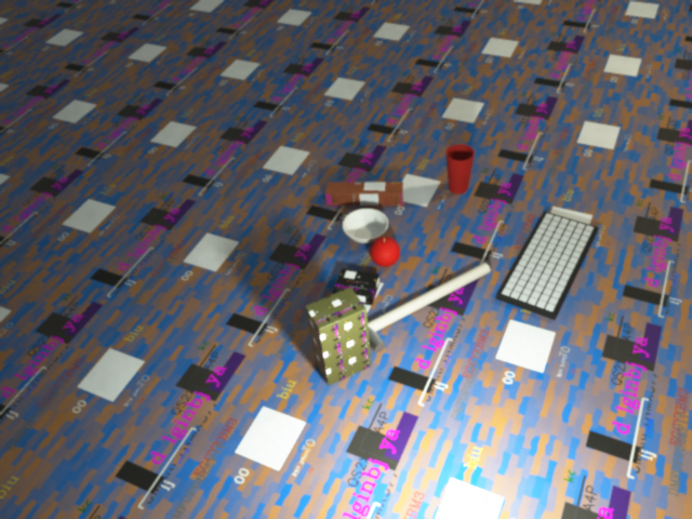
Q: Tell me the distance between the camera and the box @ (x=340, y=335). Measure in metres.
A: ~1.25 metres
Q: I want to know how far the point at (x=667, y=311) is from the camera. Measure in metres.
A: ~1.40 metres
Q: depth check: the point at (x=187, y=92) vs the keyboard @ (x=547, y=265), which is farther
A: The point at (x=187, y=92)
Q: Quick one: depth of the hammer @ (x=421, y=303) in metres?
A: ~1.44 metres
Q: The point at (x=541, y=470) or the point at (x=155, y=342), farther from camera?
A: The point at (x=155, y=342)
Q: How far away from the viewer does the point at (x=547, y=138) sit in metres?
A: ~1.84 metres
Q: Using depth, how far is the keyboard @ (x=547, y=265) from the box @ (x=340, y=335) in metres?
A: ~0.53 metres
